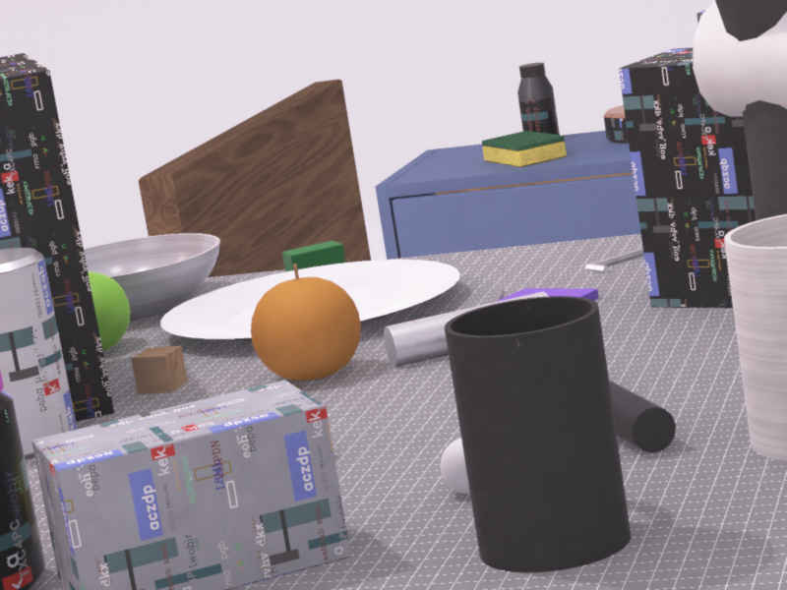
1. From where this photo was taken, how far away is the hex key @ column 613, row 261 (meters)?
It's 1.69 metres away.
2. Tell me the distance from the viewpoint to the mug @ column 538, row 433. [meters]
It's 1.05 metres away.
3. What's the range from the camera to the box @ column 49, row 222 (meters)?
It's 1.46 metres away.
4. Please report the distance between the lens and point column 42, row 368. [meters]
About 1.40 metres.
5. is point column 98, row 415 closer than 3.5 metres to the camera
Yes or no?
yes
6. Estimate how far point column 98, row 415 lies from the hex key @ column 613, row 261 in the physical scene. [meters]
My estimate is 0.42 metres.
7. For this image, determine the depth of point column 299, row 304. [meters]
Depth: 1.46 metres.
